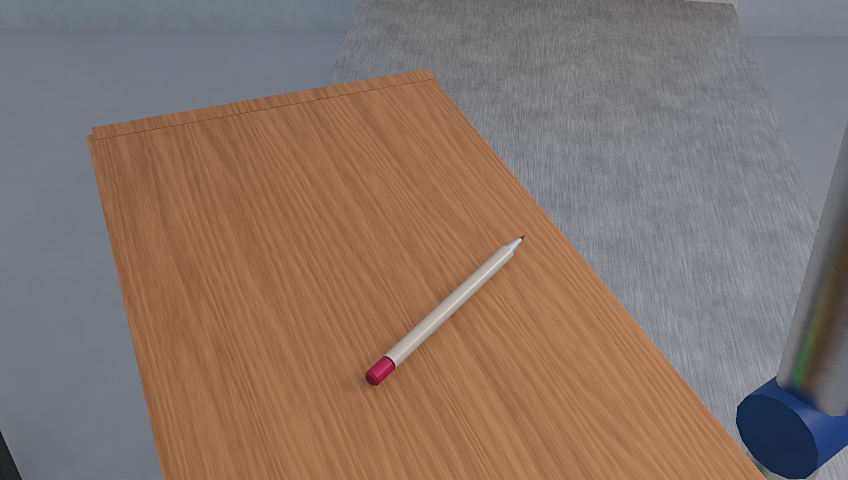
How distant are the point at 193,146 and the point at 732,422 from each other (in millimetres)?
819

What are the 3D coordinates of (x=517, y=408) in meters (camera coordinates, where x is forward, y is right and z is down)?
(0.345, 0.037, 0.067)

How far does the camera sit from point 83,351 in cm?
221.8

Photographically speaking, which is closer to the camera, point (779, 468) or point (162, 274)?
point (162, 274)

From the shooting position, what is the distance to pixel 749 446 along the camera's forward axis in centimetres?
85.8

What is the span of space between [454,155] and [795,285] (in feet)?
3.094

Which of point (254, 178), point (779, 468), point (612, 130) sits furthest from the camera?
point (612, 130)

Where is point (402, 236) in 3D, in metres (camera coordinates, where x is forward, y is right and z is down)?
(0.424, -0.010, -0.002)

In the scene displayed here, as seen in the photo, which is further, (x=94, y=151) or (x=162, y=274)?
(x=94, y=151)

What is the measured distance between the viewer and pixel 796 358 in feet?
2.587

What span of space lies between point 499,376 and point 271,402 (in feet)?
0.303

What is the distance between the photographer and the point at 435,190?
0.453 m

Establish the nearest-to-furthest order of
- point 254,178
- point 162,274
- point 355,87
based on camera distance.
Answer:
point 162,274 < point 254,178 < point 355,87

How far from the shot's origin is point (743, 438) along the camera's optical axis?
0.861m

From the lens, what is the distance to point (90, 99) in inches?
123.54

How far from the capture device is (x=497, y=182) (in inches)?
18.13

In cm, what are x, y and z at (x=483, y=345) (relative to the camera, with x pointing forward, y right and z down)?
(37.0, 2.5, 4.5)

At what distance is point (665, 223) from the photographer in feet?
4.455

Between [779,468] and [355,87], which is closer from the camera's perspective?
[355,87]

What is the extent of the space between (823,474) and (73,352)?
181.0cm

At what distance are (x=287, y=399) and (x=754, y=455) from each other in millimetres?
654

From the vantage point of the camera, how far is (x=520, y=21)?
1.877m

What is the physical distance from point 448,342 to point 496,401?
3.6 cm
